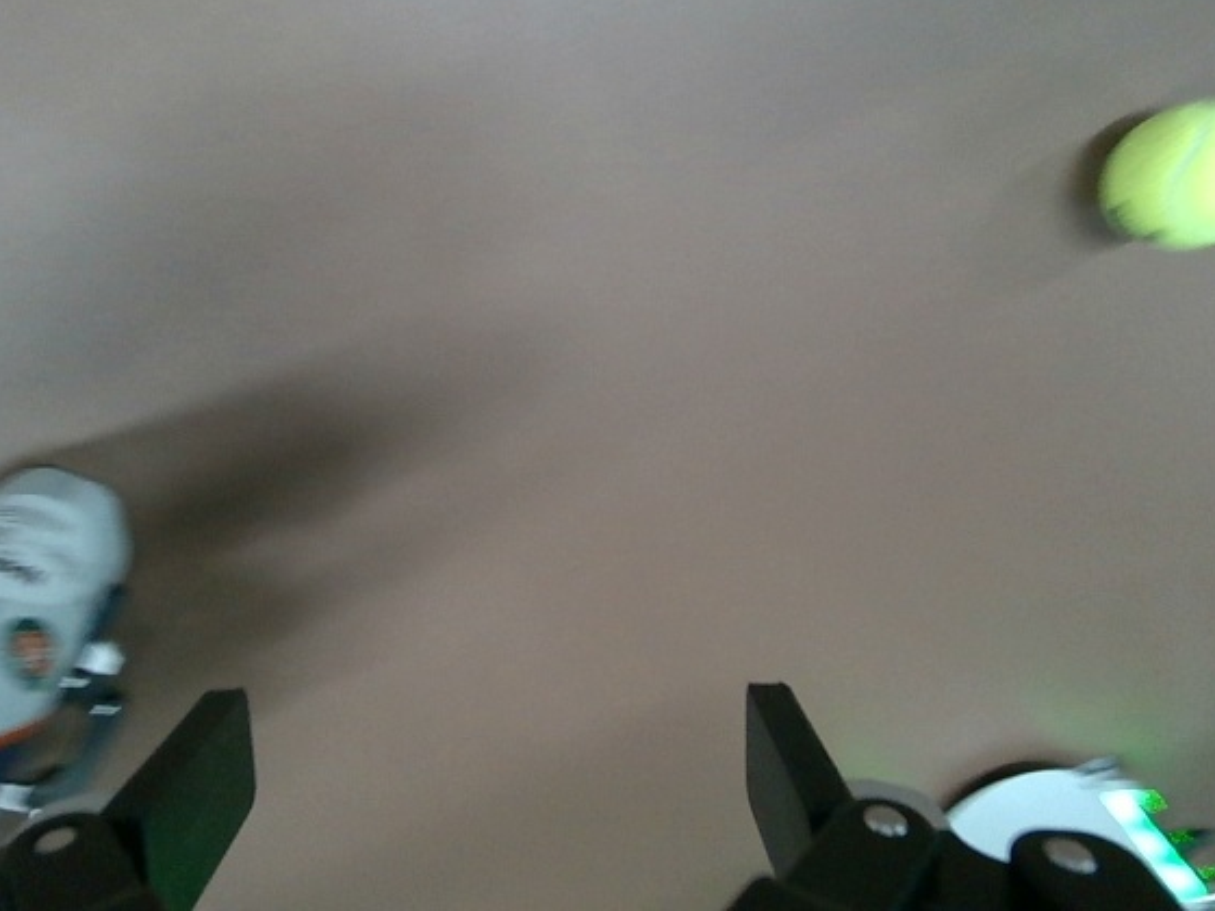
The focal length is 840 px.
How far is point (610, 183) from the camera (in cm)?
39.4
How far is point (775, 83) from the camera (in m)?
0.387
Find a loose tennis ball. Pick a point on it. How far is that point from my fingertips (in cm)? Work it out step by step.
Where the fingertips would meet: at (500, 699), depth ≈ 16.4 cm
Loose tennis ball: at (1179, 174), depth ≈ 38.3 cm
Ahead = object depth − fingertip depth = 38.3 − 16.4 = 21.9 cm
Right of the fingertips ≈ 29.8 cm
Down from the fingertips ≈ -16.1 cm
Straight-line distance = √(ahead² + right² + down²) = √(21.9² + 29.8² + (-16.1)²) = 40.3 cm
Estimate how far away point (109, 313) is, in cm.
38.3
